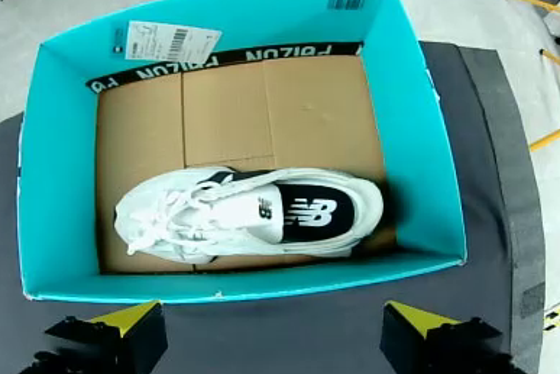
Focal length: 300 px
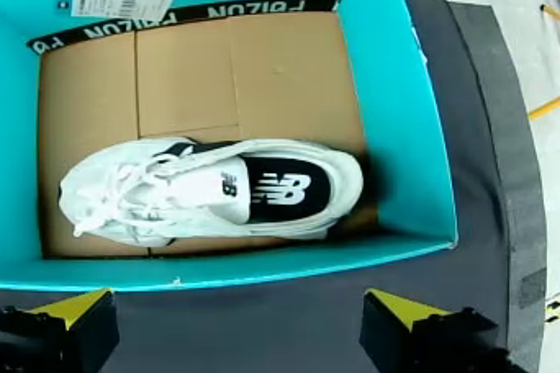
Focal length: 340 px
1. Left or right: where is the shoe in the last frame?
left
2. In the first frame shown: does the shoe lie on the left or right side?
left
